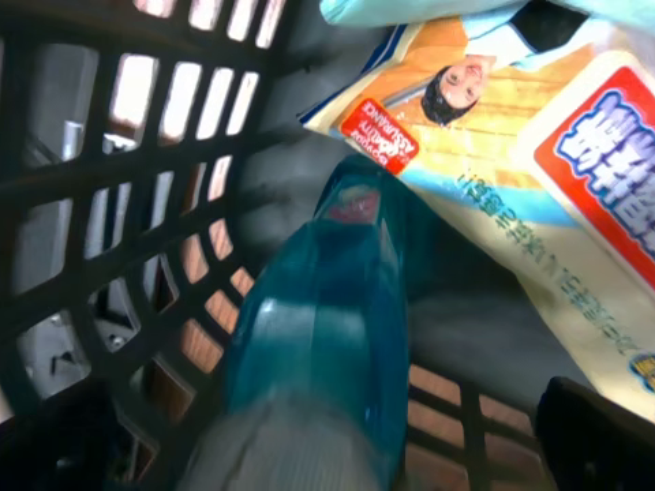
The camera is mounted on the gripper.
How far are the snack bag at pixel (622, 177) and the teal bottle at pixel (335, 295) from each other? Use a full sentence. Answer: Taking depth into account, the snack bag at pixel (622, 177) and the teal bottle at pixel (335, 295) are 4.9 in apart.
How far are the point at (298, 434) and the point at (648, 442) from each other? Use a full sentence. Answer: Taking depth into account, the point at (298, 434) and the point at (648, 442) are 2.1 in apart.
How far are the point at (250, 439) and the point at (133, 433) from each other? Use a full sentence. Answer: Taking depth into account, the point at (250, 439) and the point at (133, 433) are 3.1 in apart.
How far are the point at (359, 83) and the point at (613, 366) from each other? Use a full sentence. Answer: Taking depth into account, the point at (359, 83) and the point at (613, 366) are 5.7 in apart.
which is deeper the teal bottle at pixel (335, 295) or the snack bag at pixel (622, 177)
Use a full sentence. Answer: Between the teal bottle at pixel (335, 295) and the snack bag at pixel (622, 177), the greater distance from the camera belongs to the snack bag.
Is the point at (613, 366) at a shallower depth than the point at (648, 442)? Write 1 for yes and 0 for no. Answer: 0
